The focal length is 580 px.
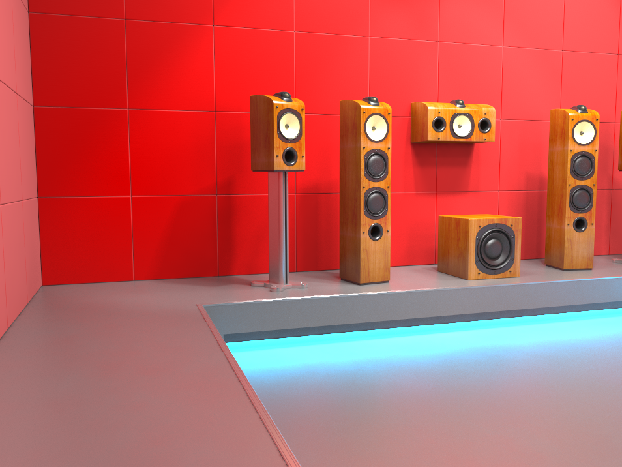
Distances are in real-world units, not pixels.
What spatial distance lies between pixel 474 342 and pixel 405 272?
78 centimetres

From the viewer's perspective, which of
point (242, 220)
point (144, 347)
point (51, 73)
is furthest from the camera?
point (242, 220)

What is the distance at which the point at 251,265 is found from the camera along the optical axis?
11.9ft

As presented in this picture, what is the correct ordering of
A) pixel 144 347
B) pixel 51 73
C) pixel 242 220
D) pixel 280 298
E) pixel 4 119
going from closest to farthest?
pixel 144 347, pixel 4 119, pixel 280 298, pixel 51 73, pixel 242 220

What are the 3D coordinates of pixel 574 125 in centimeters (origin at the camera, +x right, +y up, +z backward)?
(165, 67, -364)

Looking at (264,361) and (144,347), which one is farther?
(264,361)

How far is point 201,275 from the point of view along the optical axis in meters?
3.52

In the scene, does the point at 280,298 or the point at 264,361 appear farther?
the point at 280,298

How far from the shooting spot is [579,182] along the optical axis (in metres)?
3.68

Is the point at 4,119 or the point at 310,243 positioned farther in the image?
the point at 310,243

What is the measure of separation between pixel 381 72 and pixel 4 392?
2927 millimetres

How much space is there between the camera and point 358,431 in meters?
1.95

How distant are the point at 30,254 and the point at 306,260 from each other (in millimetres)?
1612

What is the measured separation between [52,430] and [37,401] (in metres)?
0.22

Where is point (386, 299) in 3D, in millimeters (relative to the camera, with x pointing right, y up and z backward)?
(399, -348, -3042)

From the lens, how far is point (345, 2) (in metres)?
3.65

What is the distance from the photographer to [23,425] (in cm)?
141

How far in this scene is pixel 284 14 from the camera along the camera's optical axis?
3.54 meters

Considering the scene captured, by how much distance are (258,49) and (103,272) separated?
5.30 ft

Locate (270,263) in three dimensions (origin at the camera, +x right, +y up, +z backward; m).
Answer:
(-0.22, -0.17, -3.22)

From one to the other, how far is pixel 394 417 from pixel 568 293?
183cm

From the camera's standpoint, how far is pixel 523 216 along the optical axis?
13.8ft

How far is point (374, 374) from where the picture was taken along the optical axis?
8.26 ft
